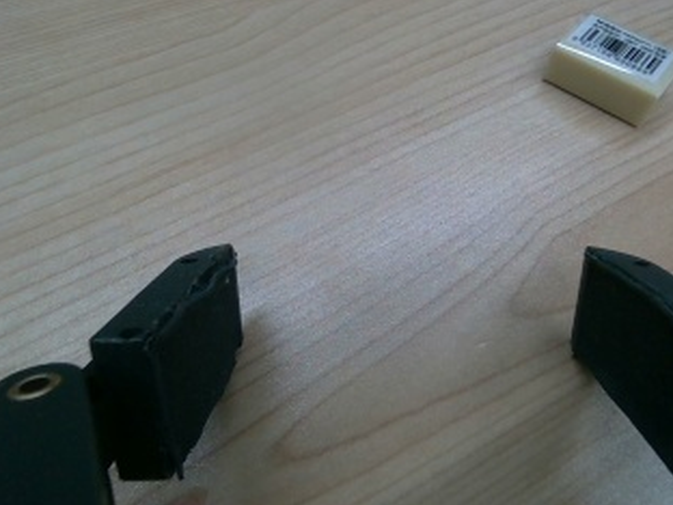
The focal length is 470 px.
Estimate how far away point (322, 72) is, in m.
0.147
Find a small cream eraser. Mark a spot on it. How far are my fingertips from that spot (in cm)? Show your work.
Where the fingertips would meet: at (402, 279), depth ≈ 11.4 cm
Small cream eraser: at (613, 65), depth ≈ 13.0 cm
Ahead = object depth − fingertip depth = 13.0 − 11.4 = 1.6 cm
Right of the fingertips ≈ 6.1 cm
Down from the fingertips ≈ -5.9 cm
Distance = √(ahead² + right² + down²) = √(1.6² + 6.1² + (-5.9)²) = 8.6 cm
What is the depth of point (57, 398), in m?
0.057
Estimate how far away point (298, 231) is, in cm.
11.9
